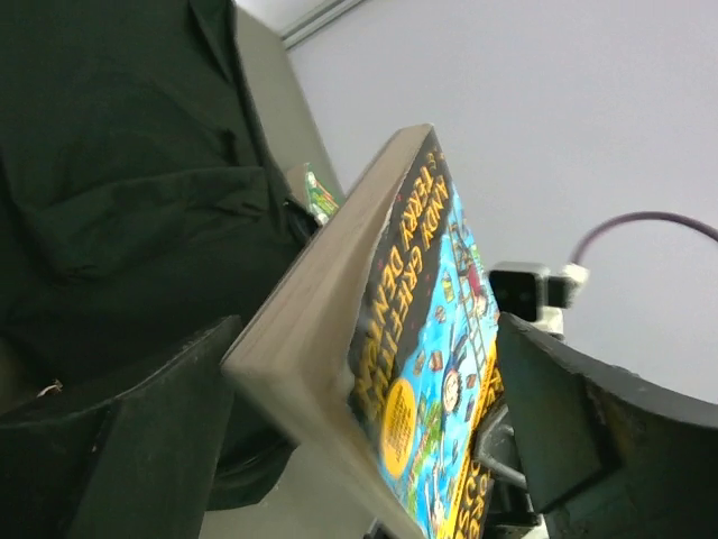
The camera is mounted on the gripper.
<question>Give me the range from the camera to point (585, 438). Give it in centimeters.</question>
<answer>roughly 8.7 cm</answer>
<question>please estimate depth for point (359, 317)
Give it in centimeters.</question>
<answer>roughly 13.3 cm</answer>
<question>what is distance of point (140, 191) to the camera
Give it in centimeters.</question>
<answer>roughly 27.4 cm</answer>
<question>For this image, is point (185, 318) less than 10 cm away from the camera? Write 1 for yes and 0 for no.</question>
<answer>0</answer>
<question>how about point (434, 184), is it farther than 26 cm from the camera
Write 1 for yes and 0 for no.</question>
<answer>0</answer>
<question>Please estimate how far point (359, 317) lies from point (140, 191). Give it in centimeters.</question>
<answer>roughly 20.9 cm</answer>
